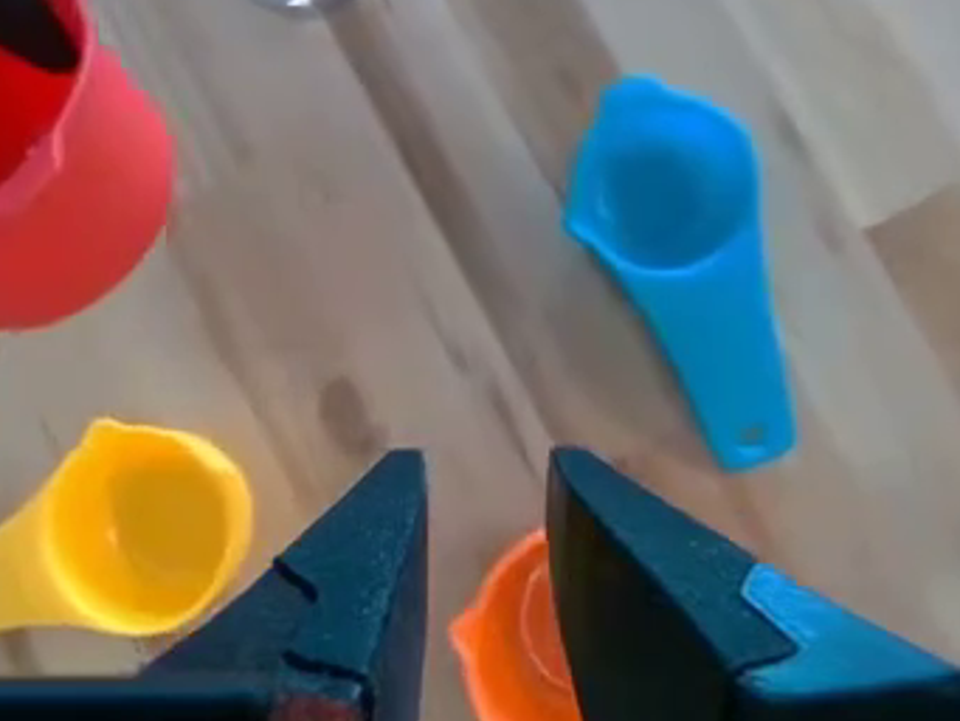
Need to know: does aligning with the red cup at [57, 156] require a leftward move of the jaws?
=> yes
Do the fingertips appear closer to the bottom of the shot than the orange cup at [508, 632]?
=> No.
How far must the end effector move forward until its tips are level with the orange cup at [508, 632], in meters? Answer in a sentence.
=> The orange cup at [508, 632] is 0.14 metres ahead.
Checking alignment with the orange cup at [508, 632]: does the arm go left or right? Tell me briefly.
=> Looks like right.
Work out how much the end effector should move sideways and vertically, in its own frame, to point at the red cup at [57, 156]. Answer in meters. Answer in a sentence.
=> Move 0.09 metres left and 0.02 metres up.
